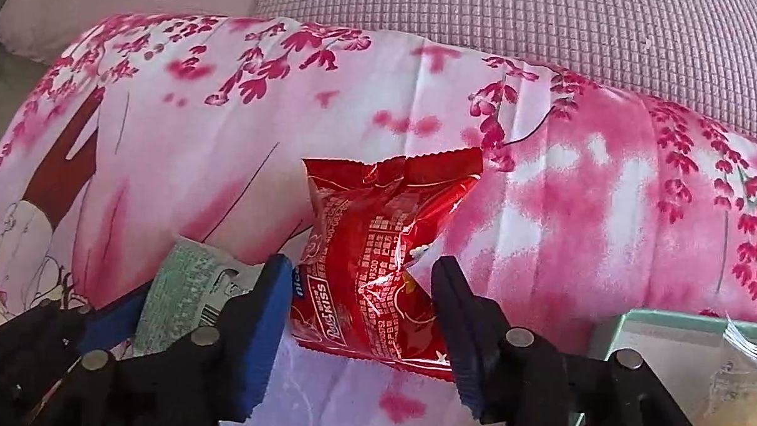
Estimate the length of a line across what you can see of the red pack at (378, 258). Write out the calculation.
Real size ≈ 6.7 cm
Edges: (364, 358), (394, 158)
Size in pixels = √((394 − 364)² + (358 − 158)²) = 202 px
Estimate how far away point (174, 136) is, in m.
0.22
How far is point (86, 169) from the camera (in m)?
0.22
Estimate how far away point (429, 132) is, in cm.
17.8
